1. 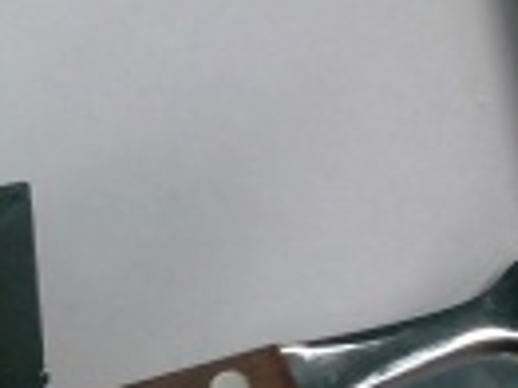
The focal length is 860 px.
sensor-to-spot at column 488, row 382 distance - 146 mm.
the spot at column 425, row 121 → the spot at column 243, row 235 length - 51 mm.
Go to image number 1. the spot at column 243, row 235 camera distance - 164 mm.
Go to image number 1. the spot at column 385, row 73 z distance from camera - 193 mm.
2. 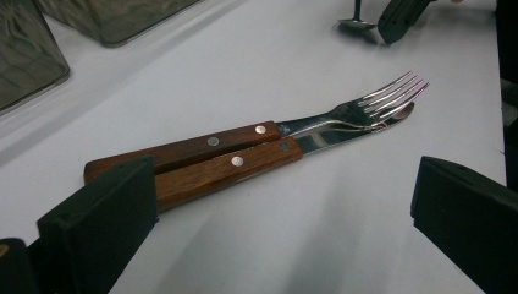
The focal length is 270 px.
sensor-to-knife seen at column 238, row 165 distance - 130 mm.
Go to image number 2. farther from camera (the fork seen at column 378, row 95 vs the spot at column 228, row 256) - The fork seen at column 378, row 95.
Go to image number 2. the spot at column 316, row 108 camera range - 178 mm.
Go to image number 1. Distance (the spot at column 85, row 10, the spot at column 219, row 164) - 52 mm.
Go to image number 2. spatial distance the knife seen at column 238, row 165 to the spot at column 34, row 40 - 129 mm.
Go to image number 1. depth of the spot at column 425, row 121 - 186 mm.
